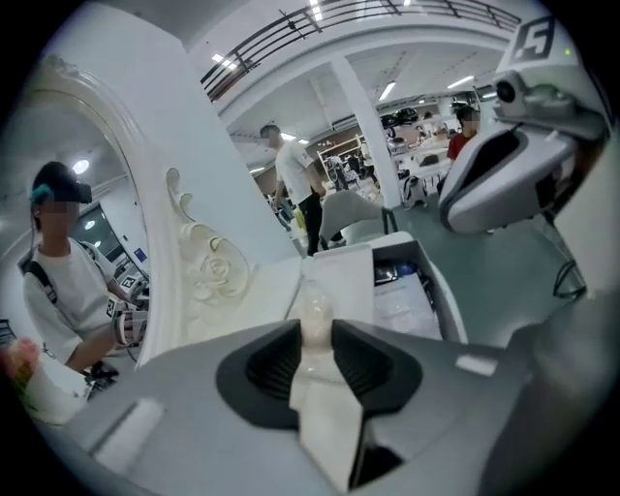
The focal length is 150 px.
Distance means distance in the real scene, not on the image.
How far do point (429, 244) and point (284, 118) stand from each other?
392.8cm

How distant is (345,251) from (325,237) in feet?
2.25

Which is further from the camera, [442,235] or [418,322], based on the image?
[442,235]

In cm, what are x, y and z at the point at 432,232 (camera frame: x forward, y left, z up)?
(132.0, -129.0, 15.3)

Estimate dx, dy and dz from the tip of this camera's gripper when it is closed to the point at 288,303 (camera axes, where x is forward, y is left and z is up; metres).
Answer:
(0.145, 0.054, -0.051)

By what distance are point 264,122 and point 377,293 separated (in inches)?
153.27

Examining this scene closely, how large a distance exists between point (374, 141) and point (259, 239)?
2.07m

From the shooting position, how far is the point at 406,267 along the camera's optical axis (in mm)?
280

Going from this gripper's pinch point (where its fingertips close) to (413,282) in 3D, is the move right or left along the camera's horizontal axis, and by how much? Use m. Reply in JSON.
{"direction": "right", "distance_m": 0.167}

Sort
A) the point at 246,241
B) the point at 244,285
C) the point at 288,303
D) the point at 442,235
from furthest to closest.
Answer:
1. the point at 442,235
2. the point at 246,241
3. the point at 244,285
4. the point at 288,303

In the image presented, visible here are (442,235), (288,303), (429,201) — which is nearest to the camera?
(288,303)

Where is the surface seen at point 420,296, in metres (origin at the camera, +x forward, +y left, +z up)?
(0.201, -0.177, -0.082)

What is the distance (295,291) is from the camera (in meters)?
0.28

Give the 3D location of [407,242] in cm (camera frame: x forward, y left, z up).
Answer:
(27.6, -19.8, 0.9)

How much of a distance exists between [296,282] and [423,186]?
2367 mm

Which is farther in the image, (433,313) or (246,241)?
(246,241)

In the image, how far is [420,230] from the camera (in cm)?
143.7

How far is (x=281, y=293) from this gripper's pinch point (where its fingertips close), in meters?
0.19

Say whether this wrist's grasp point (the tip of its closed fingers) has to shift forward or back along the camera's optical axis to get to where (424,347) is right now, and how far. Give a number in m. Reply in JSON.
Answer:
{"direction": "back", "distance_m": 0.065}

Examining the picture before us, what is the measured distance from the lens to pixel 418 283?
0.22 metres

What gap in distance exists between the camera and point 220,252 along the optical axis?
0.29 m

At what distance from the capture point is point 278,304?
10.09 inches

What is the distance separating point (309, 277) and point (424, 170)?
2.78 meters

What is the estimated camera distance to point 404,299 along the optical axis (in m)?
0.22

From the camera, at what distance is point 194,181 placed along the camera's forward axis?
0.28 m

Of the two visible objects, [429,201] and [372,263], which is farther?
[429,201]

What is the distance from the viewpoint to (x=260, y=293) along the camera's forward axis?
0.31 metres
